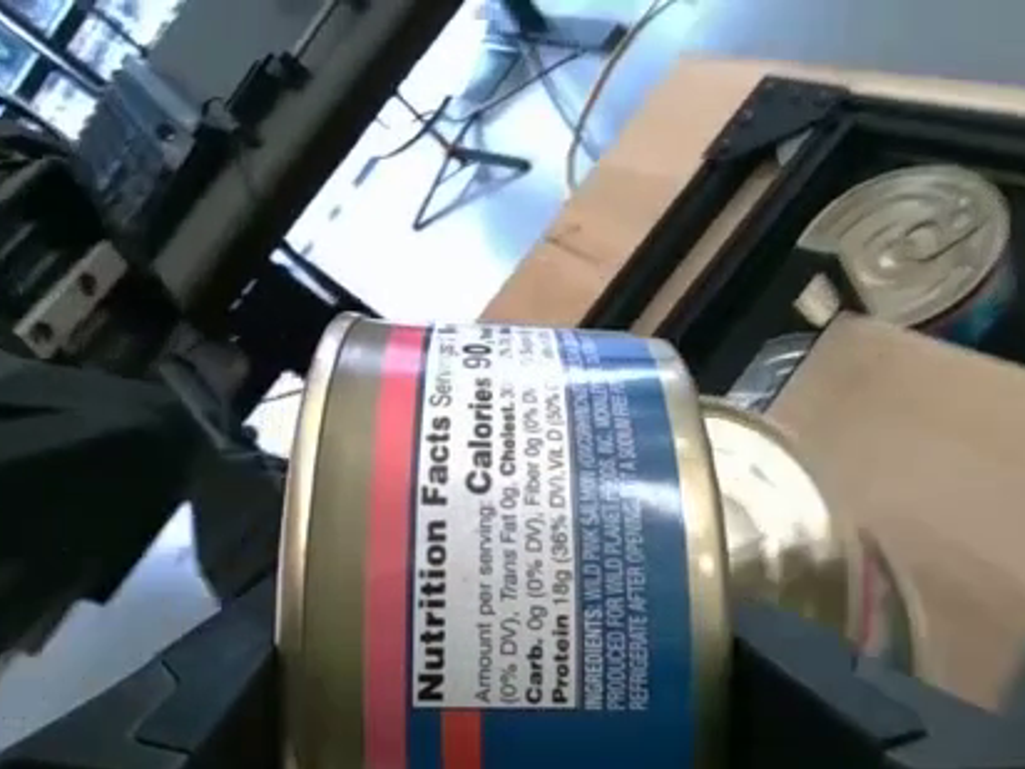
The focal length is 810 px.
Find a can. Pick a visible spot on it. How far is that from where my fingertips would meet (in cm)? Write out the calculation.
Where the fingertips would meet: at (491, 586), depth: about 10.9 cm
Can: at (508, 630), depth: about 7.6 cm
Ahead = object depth - fingertip depth = 7.6 - 10.9 = -3.3 cm
Right of the fingertips: about -0.2 cm
Down from the fingertips: about -0.1 cm
Straight-line distance = sqrt(ahead^2 + right^2 + down^2) = sqrt((-3.3)^2 + (-0.2)^2 + (-0.1)^2) = 3.3 cm
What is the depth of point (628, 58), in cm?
204.9
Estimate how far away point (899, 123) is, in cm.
42.0
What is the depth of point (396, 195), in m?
2.564
